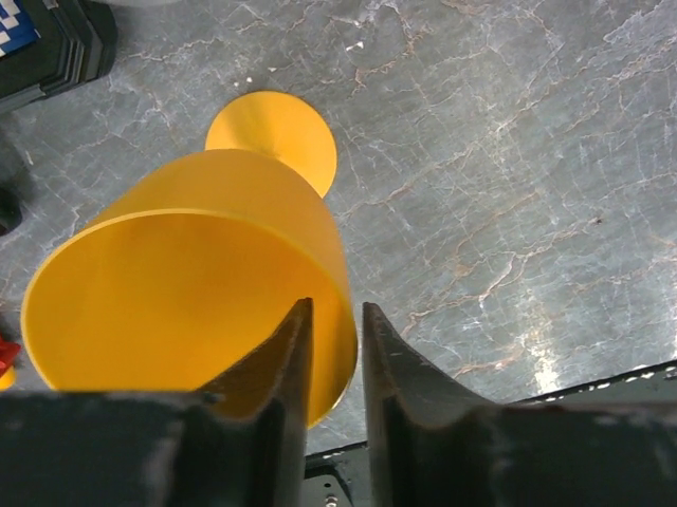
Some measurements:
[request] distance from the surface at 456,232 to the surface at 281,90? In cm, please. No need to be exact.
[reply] 13
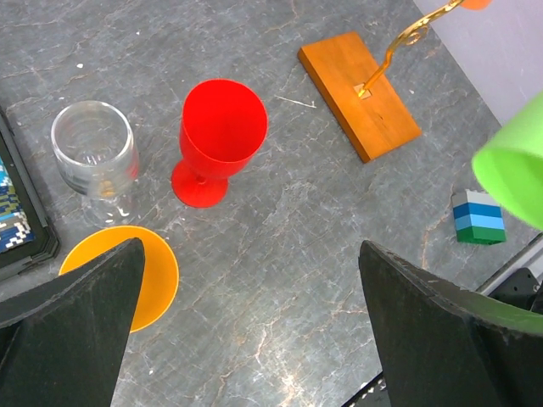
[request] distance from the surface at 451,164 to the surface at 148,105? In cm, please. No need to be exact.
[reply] 50
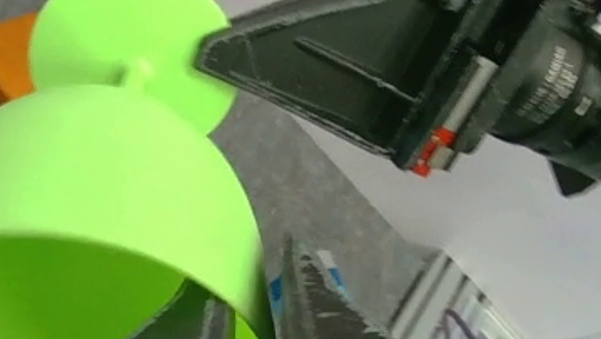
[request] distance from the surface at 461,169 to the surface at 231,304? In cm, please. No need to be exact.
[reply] 77
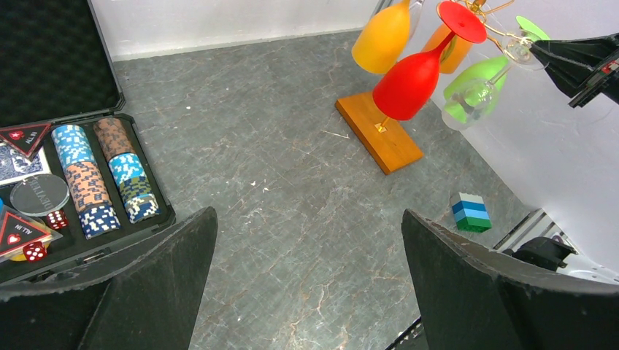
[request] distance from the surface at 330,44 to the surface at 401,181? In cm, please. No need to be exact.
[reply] 45
